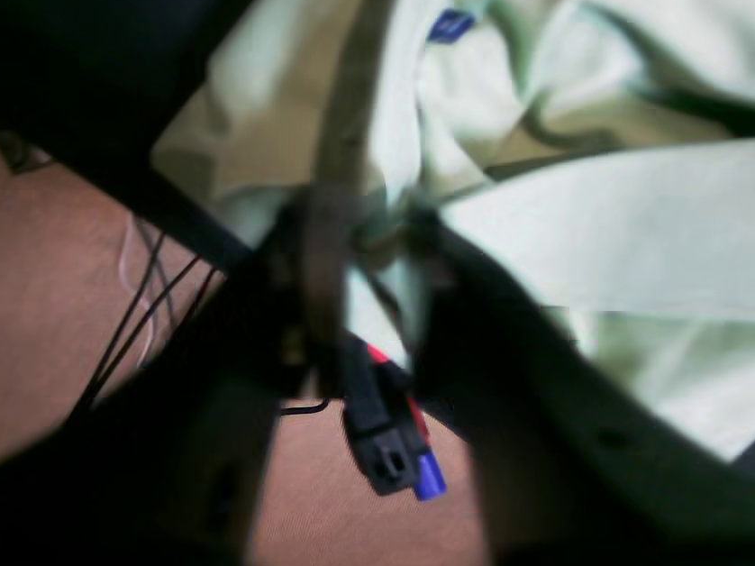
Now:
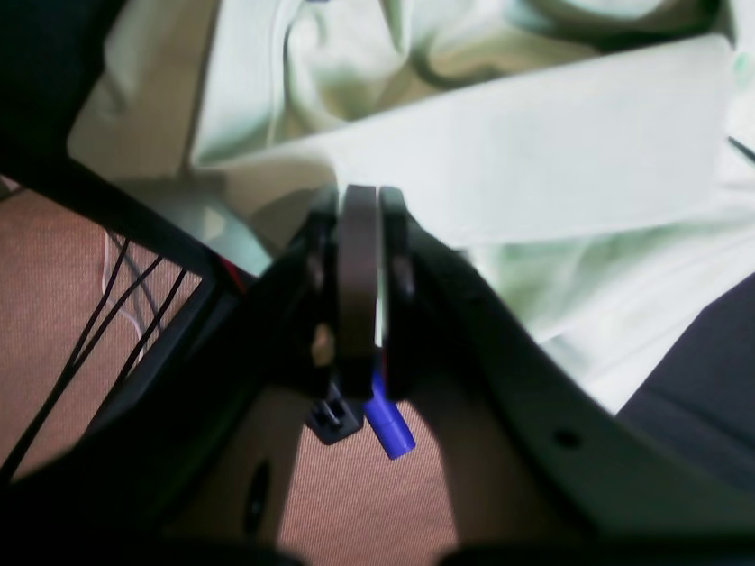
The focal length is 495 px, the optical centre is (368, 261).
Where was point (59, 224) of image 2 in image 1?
[84, 199]
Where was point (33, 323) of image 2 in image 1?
[47, 293]
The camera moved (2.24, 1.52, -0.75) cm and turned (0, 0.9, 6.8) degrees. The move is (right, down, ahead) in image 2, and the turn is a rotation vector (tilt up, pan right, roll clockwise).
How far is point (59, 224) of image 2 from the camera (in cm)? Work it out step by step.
Same point in image 1: (84, 199)
Lens distortion: small
Without the rotation = (84, 199) rotated by (0, -0.9, -6.8) degrees = (68, 233)
Parallax in x = 68 - 59 = 9 px, too small to triangulate
Depth by eye ~ 84.2 cm
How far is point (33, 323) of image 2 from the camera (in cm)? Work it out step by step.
Same point in image 1: (47, 293)
Lens distortion: small
Without the rotation = (47, 293) rotated by (0, -0.9, -6.8) degrees = (42, 332)
Parallax in x = 42 - 33 = 9 px, too small to triangulate
Depth by eye ~ 89.4 cm
